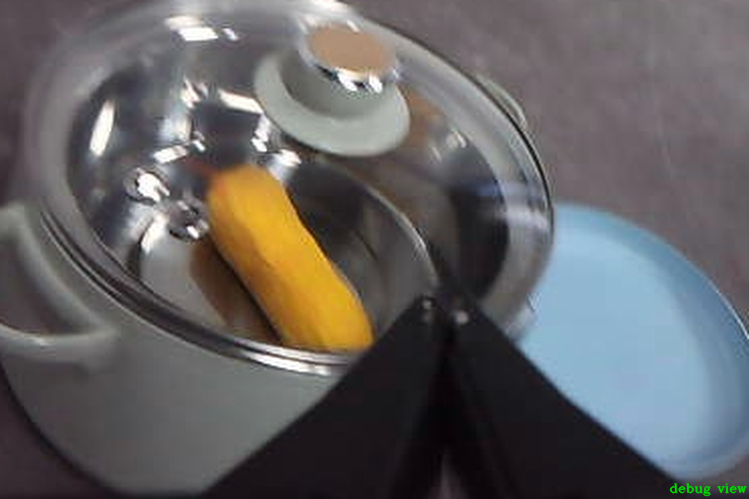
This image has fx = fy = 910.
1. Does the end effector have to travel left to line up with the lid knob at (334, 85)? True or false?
true
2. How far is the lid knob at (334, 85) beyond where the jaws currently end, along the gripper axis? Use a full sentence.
To be level with the lid knob at (334, 85), the gripper must still advance 24 centimetres.
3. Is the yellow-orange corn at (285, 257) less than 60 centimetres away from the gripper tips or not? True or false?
true
